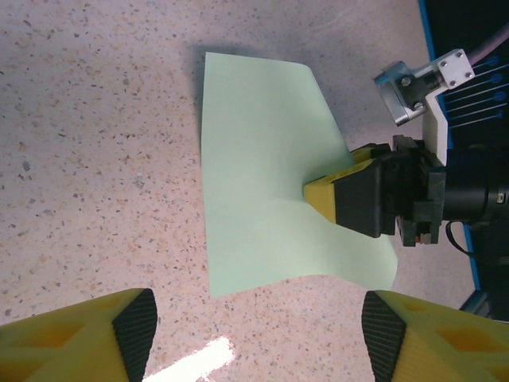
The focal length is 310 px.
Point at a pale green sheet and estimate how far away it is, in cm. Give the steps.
Location: (271, 135)
Opposite edges: (292, 62), (301, 275)
Apparent span = √((301 - 292)² + (275 - 62)²) = 213 px
True span ≈ 19.4 cm
Depth = focal length × true span / apparent span = 310 × 19.4 / 213 = 28.2 cm
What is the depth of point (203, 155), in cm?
25.0
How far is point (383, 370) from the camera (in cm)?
8.0
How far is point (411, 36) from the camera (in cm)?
59.5
